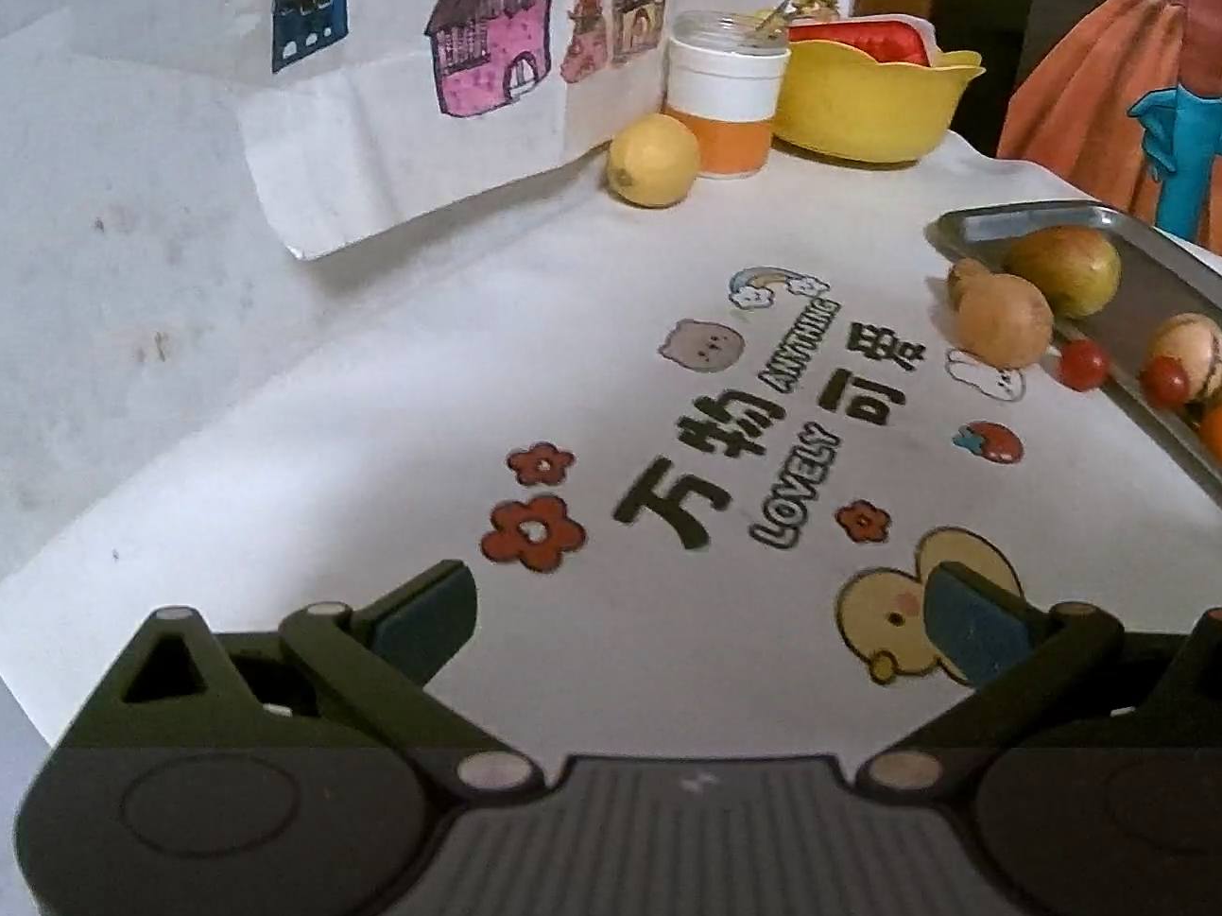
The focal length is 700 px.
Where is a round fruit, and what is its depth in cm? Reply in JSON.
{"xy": [654, 158], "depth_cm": 38.3}
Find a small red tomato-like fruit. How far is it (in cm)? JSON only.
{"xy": [1084, 362], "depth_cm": 29.4}
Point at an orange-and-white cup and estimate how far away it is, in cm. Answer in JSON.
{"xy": [728, 68], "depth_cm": 41.4}
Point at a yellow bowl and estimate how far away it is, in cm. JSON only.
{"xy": [848, 106], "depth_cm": 47.3}
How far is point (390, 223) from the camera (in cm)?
25.9
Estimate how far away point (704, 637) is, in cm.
18.1
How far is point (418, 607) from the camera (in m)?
0.111
